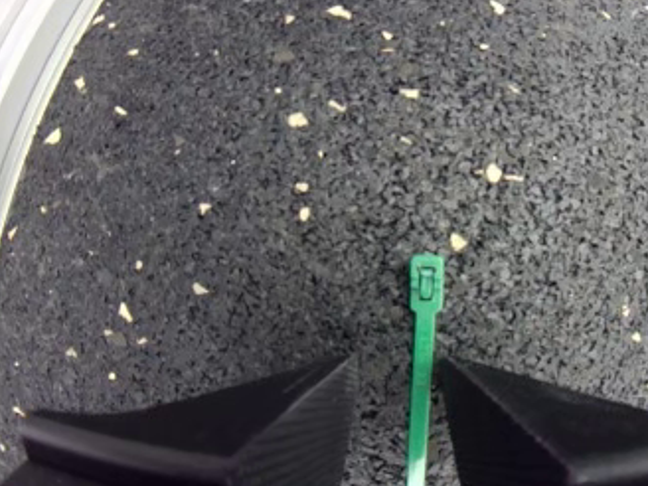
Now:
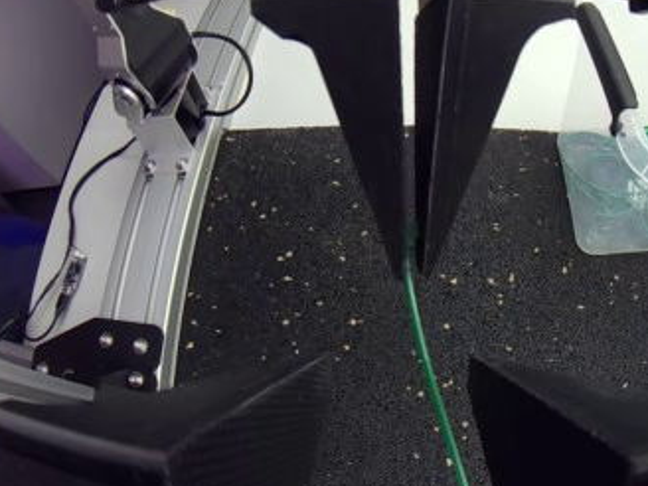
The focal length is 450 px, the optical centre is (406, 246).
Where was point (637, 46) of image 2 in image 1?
out of view
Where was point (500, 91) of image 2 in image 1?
moved
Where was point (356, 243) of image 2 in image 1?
out of view
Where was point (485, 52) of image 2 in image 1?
moved
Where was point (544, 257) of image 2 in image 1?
out of view
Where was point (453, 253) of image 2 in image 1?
out of view
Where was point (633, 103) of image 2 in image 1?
out of view
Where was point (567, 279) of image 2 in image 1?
out of view
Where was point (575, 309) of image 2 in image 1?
out of view
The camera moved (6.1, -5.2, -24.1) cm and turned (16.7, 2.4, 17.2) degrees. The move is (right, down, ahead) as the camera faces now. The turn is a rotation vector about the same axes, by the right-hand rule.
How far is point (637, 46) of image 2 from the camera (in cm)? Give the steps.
In image 1: out of view, so can't triangulate
Depth ≈ 33.7 cm
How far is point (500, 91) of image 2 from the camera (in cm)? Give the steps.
In image 1: it moved, so can't triangulate
Depth ≈ 9.6 cm
